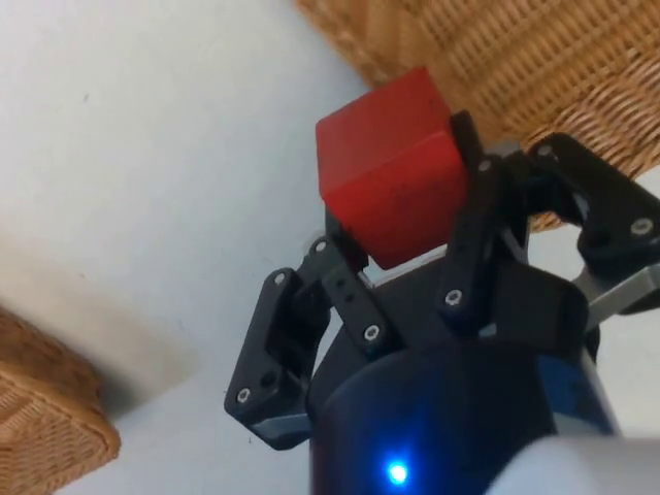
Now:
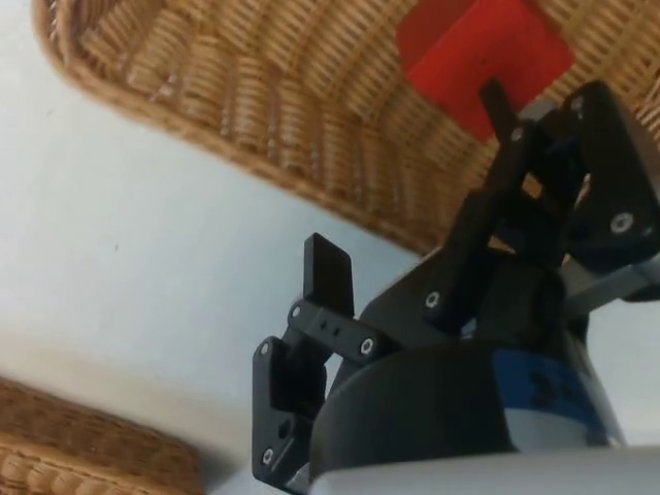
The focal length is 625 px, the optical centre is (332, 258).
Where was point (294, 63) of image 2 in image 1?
out of view
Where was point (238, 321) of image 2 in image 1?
[192, 222]
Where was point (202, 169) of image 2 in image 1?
[207, 28]
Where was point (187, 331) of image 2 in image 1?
[131, 223]
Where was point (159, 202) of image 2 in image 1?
[147, 57]
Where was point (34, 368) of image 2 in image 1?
out of view
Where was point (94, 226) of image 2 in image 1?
[65, 70]
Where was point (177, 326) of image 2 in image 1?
[122, 215]
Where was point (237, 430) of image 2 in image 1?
[151, 355]
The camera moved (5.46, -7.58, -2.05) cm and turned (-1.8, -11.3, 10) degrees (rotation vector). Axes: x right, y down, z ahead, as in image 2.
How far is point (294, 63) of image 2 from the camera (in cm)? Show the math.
Same point in image 1: out of view, so can't triangulate
Depth by eye ≈ 30.9 cm
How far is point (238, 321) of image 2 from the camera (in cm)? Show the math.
Same point in image 1: (192, 222)
Lens distortion: small
Without the rotation = (192, 222) rotated by (1.8, 11.3, -10) degrees = (311, 217)
Parallax in y = 217 − 321 = -104 px
Pixels from centre = 217 − 258 = -41 px
Depth = (focal length × move down − pixels from centre × move ahead) ÷ parallax = (625 × (-7.58) − (-41) × (-2.05)) ÷ (-104) = (-4737.5 − 84.05) ÷ (-104) = -4821.55 ÷ (-104) = 46.4 cm
